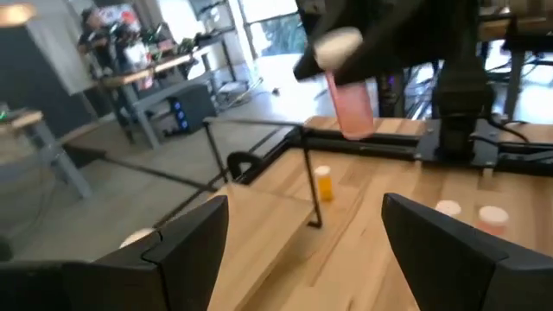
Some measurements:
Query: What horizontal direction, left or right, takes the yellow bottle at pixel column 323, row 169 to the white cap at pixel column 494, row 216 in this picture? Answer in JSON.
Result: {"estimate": "right"}
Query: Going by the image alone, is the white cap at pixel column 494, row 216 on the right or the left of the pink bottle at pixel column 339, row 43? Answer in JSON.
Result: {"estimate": "right"}
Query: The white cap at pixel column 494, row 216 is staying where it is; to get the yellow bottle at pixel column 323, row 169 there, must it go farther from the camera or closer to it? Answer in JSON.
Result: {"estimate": "closer"}
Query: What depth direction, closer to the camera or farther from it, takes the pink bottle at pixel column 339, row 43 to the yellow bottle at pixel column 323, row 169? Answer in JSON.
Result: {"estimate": "farther"}
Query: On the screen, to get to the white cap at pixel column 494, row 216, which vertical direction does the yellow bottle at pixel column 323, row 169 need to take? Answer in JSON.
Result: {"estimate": "down"}
